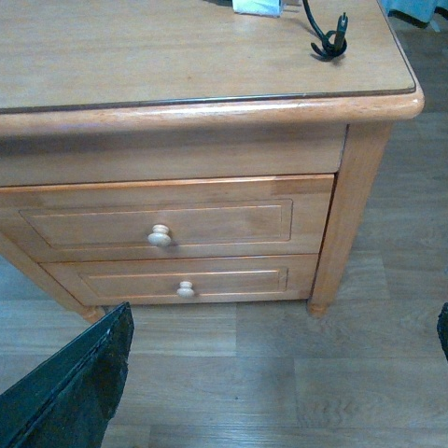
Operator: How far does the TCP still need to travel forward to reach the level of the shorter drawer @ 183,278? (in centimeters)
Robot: approx. 34.7cm
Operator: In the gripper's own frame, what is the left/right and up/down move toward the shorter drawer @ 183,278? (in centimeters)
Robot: 10.1cm to the left, 25.8cm down
